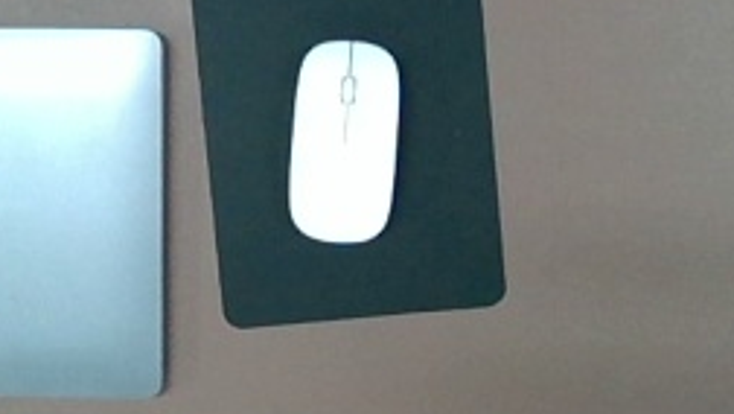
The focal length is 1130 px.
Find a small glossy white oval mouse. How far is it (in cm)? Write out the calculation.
Pixel: (345, 138)
Edges: (337, 243), (351, 42)
Size in the image = √((351 - 337)² + (243 - 42)²) = 201 px
Real size ≈ 11.1 cm
Distance from the camera = focal length · real size / size in the image = 1130 · 11.1 / 201 = 62.4 cm
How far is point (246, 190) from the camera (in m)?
0.65
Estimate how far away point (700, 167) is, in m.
0.65
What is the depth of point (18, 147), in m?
0.64
